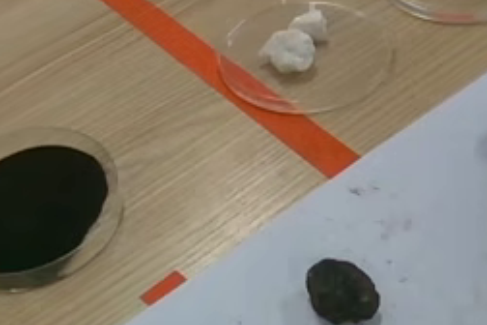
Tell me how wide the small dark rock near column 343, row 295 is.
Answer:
2.7 centimetres
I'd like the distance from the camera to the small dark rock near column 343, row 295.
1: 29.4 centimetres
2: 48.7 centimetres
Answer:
1
